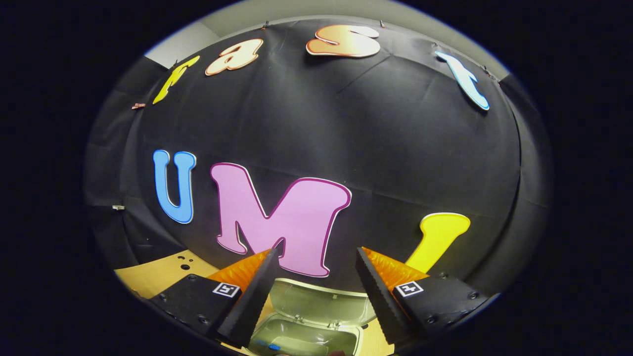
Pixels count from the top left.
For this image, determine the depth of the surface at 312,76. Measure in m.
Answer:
The range from the camera to the surface at 312,76 is 0.275 m.
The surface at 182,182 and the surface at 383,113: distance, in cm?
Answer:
Going straight from the surface at 182,182 to the surface at 383,113 covers 58.1 cm.
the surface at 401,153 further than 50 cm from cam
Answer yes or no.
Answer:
no
